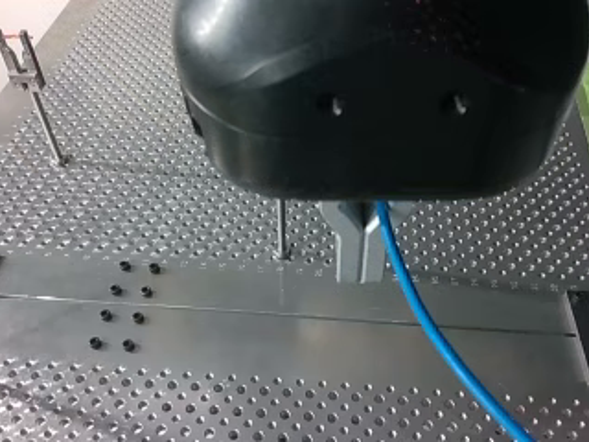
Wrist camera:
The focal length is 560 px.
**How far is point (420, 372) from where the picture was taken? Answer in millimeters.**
Point (420, 372) sits about 496mm away.

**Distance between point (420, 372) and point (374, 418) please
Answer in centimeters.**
Straight line: 6.2cm.

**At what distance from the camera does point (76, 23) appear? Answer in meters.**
Roughly 0.923m.

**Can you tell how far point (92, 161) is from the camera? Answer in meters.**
Close to 0.696m.

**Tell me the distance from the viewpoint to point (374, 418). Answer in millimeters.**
About 467mm from the camera.

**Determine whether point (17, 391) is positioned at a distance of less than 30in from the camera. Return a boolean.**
true

